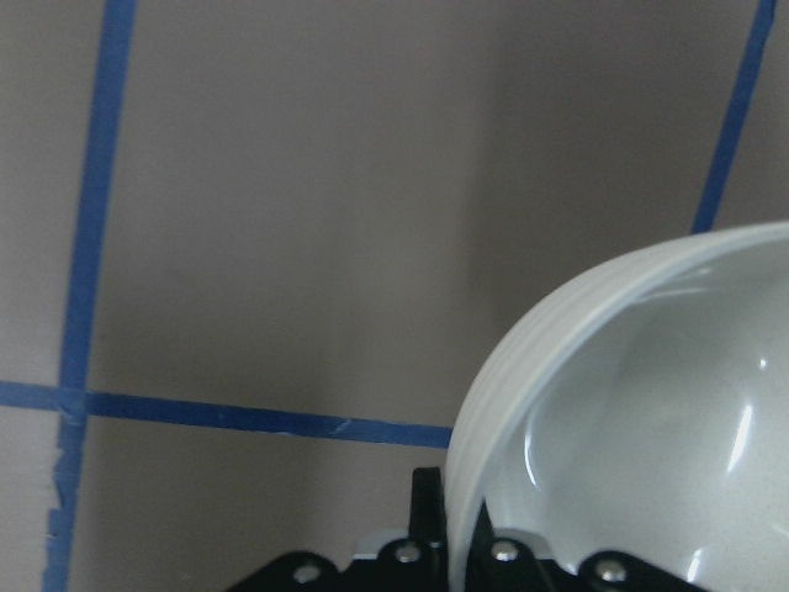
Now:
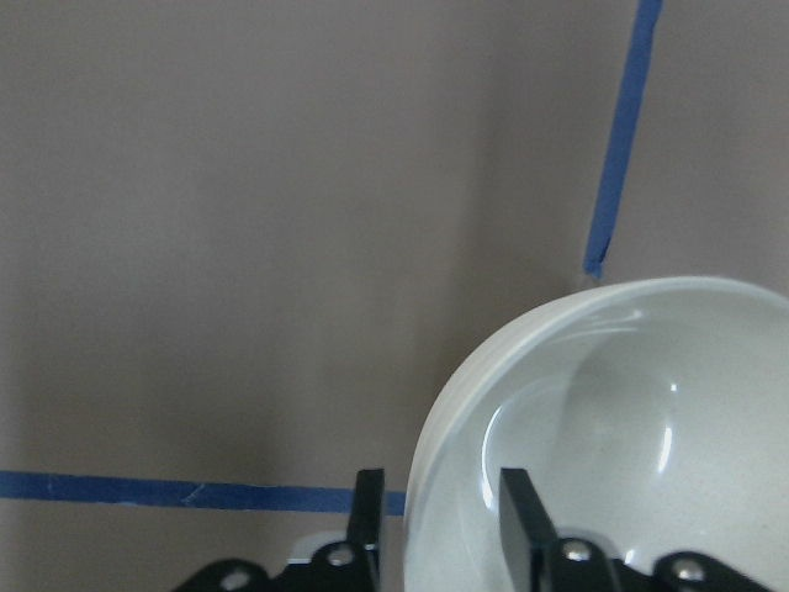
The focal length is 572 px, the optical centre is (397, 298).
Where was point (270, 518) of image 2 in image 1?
[402, 452]
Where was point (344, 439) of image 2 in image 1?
[469, 386]
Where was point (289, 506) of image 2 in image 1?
[418, 442]
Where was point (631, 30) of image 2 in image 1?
[747, 27]
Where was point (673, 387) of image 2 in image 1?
[757, 352]
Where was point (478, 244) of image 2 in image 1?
[597, 218]
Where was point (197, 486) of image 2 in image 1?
[344, 421]
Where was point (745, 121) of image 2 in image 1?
out of view
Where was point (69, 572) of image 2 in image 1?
[232, 491]
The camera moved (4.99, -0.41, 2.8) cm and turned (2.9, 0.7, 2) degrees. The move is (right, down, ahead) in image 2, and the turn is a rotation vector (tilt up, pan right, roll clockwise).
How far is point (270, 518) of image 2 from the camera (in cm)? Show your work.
Match in image 1: (402, 452)
Lens distortion: small
With the camera's turn undone = (402, 452) rotated by (-2.9, -0.7, -2) degrees = (401, 483)
Disparity in x = 401 - 270 = 131 px
Pixels from centre = 401 - 397 = 4 px
Depth = (focal length * move right - pixels from centre * move ahead) / disparity = (572 * 4.99 - 4 * 2.8) / 131 = (2854.28 - 11.2) / 131 = 2843.08 / 131 = 21.7 cm
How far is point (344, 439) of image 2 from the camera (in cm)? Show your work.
Match in image 1: (469, 386)
Lens distortion: small
With the camera's turn undone = (469, 386) rotated by (-2.9, -0.7, -2) degrees = (466, 413)
Disparity in x = 466 - 344 = 122 px
Pixels from centre = 466 - 397 = 69 px
Depth = (focal length * move right - pixels from centre * move ahead) / disparity = (572 * 4.99 - 69 * 2.8) / 122 = (2854.28 - 193.2) / 122 = 2661.08 / 122 = 21.8 cm
